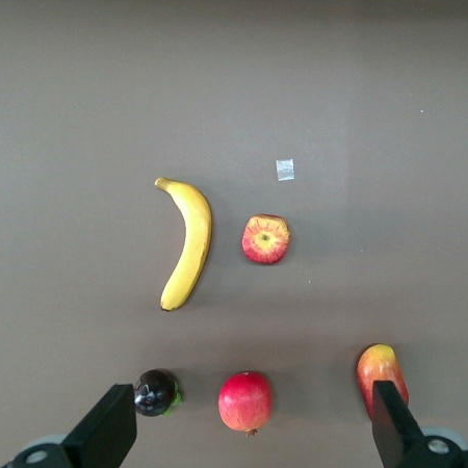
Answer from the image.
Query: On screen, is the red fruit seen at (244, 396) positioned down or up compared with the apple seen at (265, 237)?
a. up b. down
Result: b. down
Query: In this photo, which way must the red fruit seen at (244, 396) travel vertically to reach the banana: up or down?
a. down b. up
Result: b. up
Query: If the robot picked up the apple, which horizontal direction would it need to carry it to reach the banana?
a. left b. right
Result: a. left
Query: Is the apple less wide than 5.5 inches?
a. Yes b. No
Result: a. Yes
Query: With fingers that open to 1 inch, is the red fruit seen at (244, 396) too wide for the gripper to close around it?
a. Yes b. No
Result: a. Yes
